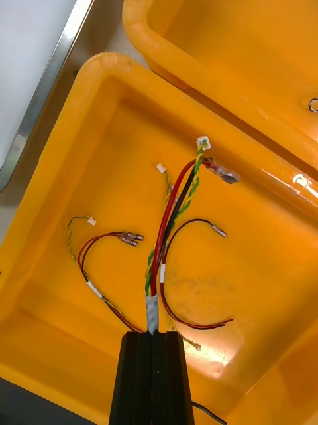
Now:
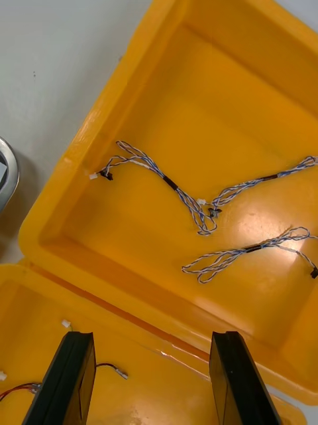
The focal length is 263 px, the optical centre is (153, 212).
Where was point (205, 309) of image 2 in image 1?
out of view
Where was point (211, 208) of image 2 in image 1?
out of view
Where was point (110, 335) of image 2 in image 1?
[208, 187]
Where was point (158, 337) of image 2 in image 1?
[291, 166]
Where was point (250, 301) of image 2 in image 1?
out of view
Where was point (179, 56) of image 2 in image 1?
out of view
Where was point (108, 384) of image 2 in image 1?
[202, 242]
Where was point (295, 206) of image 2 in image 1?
out of view
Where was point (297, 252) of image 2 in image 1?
out of view
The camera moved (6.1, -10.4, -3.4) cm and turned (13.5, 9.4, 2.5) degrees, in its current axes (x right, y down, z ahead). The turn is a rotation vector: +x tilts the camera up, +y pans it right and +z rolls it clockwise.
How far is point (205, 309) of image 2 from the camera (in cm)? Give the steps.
Match in image 1: out of view, so can't triangulate
Estimated depth ≈ 30.7 cm
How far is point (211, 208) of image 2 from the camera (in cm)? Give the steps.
Match in image 1: out of view, so can't triangulate
Estimated depth ≈ 29.8 cm
